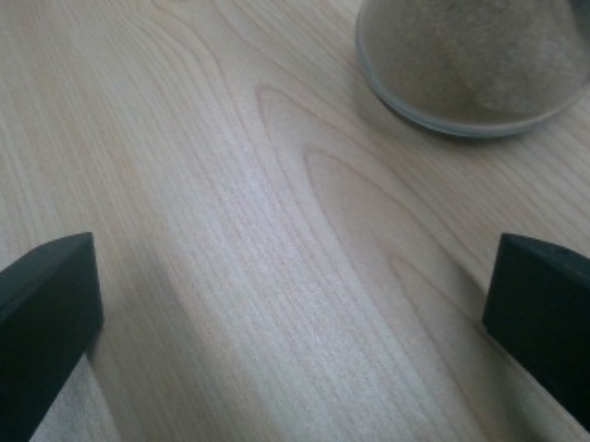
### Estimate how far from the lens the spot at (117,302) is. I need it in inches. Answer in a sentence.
Looking through the camera, the spot at (117,302) is about 5.5 inches away.

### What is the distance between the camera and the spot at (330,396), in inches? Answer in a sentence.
From the viewpoint of this photo, the spot at (330,396) is 5.2 inches away.

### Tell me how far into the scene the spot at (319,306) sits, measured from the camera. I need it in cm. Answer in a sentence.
The distance between the lens and the spot at (319,306) is 14.5 centimeters.

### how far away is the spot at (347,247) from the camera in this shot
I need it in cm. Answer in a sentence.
From where the picture was taken, the spot at (347,247) is about 15.7 centimeters away.

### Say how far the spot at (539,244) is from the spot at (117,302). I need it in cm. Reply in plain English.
Straight-line distance, the spot at (539,244) to the spot at (117,302): 12.9 centimeters.

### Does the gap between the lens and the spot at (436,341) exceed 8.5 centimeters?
yes

